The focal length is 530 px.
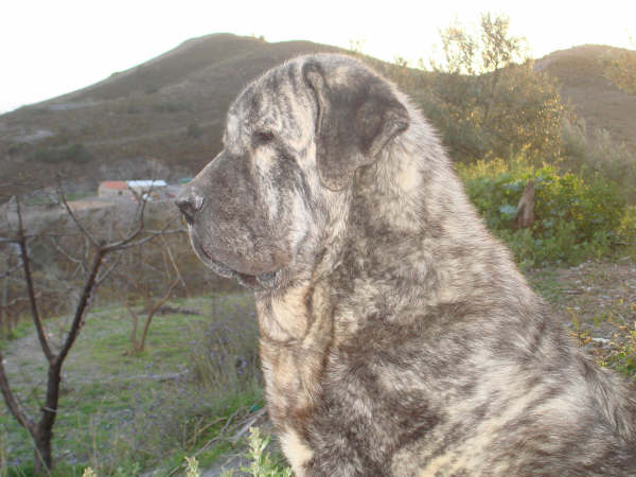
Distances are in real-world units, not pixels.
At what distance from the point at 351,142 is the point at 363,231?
38cm

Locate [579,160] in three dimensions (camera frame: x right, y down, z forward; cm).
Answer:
(1088, -324, 2220)

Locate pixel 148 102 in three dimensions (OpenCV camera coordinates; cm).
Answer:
(-1844, -1486, 5816)

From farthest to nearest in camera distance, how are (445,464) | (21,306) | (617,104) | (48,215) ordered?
(617,104)
(21,306)
(48,215)
(445,464)

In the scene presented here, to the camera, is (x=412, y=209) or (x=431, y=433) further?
(x=412, y=209)

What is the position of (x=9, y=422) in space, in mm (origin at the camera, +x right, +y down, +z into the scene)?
(-4877, 2903, 8414)

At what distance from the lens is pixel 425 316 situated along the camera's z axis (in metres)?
1.98

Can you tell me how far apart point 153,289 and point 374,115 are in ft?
57.7

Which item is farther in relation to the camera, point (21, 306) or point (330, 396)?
point (21, 306)

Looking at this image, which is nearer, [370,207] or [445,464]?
[445,464]

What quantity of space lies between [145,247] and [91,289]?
12.2m

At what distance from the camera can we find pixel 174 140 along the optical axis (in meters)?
48.2

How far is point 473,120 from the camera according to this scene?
75.6ft

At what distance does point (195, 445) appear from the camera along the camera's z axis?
18.0 ft

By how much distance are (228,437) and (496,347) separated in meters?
3.62

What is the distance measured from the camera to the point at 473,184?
11.3 metres

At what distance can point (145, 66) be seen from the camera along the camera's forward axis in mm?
69562

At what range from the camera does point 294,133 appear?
2.41 metres

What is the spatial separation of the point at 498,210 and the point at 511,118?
47.7ft

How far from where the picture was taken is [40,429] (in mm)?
5941

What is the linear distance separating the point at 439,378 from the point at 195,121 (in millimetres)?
52329

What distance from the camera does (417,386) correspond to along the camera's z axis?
189cm

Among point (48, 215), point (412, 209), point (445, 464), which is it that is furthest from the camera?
point (48, 215)
